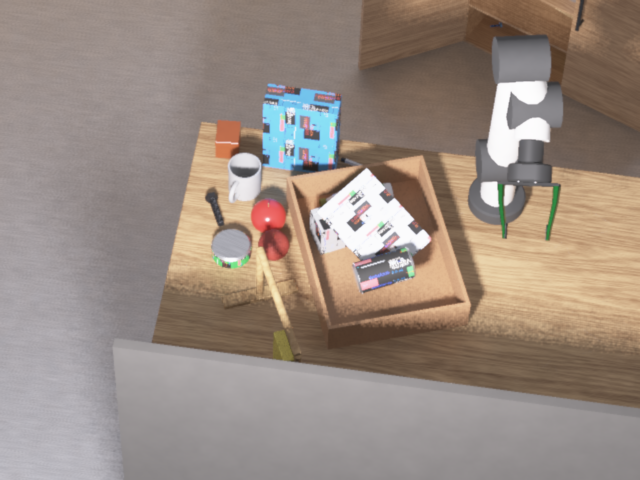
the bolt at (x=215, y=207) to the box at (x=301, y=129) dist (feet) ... 0.8
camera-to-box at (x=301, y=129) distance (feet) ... 15.6
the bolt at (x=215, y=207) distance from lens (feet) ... 15.7
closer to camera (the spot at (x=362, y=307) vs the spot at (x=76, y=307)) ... spot at (x=362, y=307)
